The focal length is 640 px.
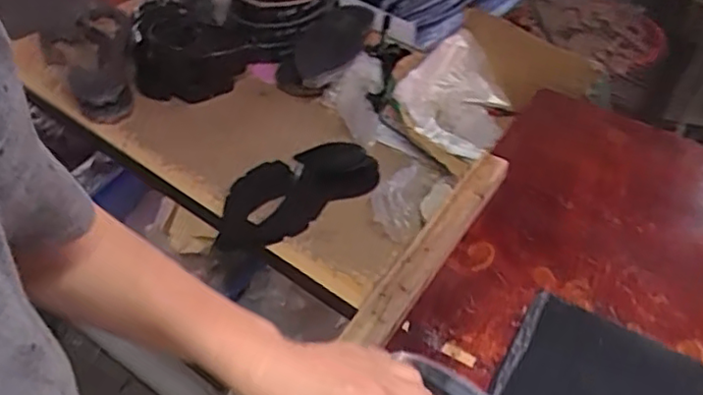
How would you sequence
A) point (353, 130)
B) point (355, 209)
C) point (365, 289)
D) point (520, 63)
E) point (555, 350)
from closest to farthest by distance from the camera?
point (555, 350)
point (365, 289)
point (355, 209)
point (353, 130)
point (520, 63)

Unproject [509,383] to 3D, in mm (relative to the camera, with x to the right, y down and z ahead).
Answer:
(135, 159, 549)

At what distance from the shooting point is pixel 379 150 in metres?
1.045

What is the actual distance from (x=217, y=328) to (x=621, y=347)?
1.242 feet

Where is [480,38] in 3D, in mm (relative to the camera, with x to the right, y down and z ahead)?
(249, -305, 1235)

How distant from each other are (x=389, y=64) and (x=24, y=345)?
0.964 metres

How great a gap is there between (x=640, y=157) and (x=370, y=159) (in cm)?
38.6

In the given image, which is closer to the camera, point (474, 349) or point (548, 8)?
point (474, 349)

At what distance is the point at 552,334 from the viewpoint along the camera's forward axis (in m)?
0.592

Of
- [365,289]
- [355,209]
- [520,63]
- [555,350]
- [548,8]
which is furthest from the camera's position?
[548,8]

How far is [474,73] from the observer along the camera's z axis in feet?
3.711

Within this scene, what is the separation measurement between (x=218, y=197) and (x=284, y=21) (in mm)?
400

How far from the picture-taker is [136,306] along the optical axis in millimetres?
406

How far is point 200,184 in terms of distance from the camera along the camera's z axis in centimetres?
92.2

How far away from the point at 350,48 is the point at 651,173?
541 mm

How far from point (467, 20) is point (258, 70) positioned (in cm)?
41.2

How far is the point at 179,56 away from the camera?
3.293ft

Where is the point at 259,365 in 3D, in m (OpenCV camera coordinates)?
(-0.055, 0.101, 0.387)

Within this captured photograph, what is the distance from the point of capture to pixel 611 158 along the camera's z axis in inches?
32.74

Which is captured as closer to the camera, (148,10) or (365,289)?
(365,289)

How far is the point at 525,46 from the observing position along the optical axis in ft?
3.839

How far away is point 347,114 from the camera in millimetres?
1082

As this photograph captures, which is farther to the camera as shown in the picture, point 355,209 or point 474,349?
point 355,209
